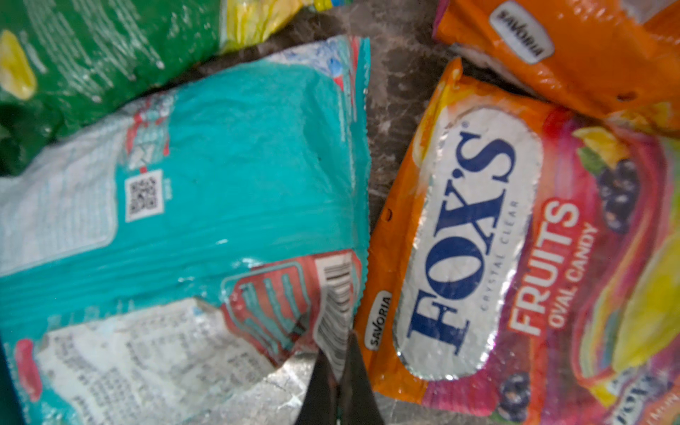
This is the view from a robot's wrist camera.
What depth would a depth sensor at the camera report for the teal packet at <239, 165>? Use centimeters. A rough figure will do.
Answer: 7
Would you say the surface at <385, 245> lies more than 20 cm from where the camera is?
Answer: No.
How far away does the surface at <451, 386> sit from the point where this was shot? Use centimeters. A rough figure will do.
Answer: 9
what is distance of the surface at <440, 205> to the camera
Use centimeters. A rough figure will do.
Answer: 9
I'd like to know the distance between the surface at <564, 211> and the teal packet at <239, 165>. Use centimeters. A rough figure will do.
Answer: 11
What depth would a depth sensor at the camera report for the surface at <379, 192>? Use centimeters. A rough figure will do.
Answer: 11
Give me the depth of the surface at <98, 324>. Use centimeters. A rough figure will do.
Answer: 7
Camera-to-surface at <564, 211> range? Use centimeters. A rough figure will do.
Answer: 8
